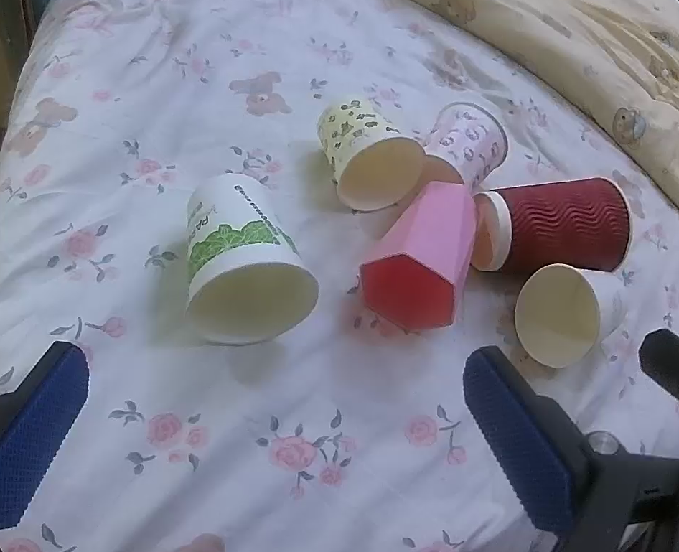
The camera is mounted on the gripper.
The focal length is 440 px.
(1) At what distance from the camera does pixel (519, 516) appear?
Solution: 223 mm.
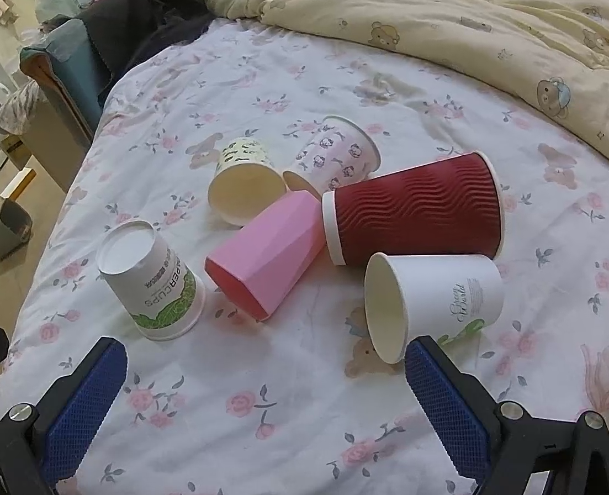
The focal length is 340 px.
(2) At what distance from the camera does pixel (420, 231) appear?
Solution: 224 mm.
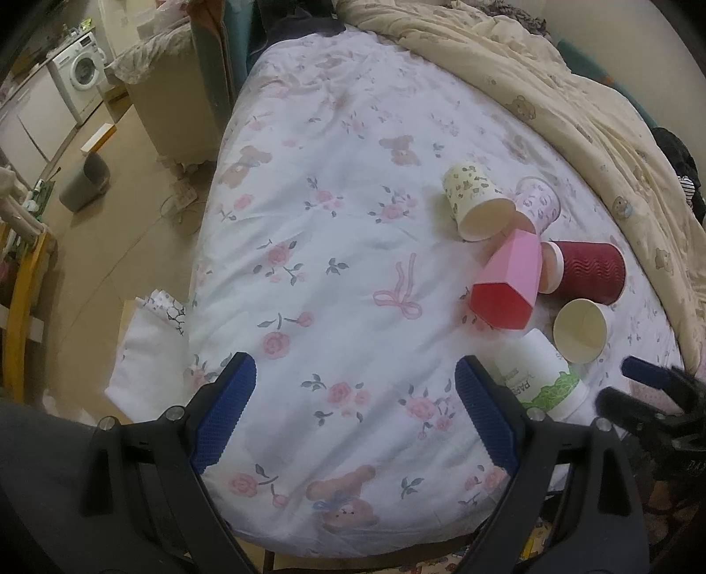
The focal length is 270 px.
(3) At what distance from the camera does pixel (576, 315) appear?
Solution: 220 mm.
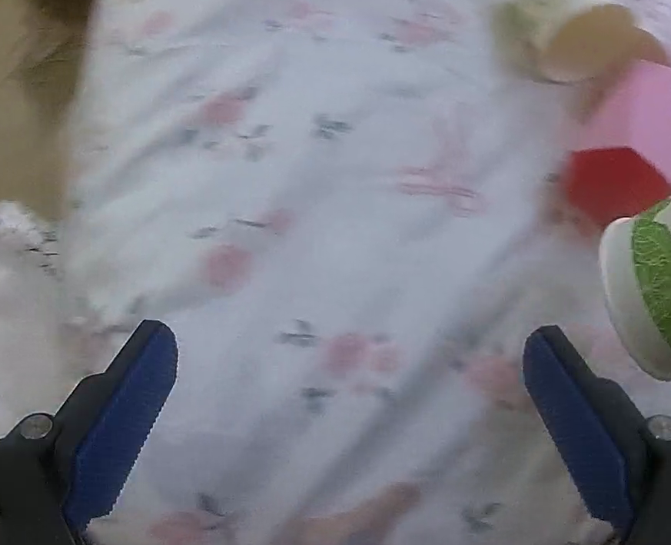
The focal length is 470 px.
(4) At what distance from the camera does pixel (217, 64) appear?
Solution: 222 mm.
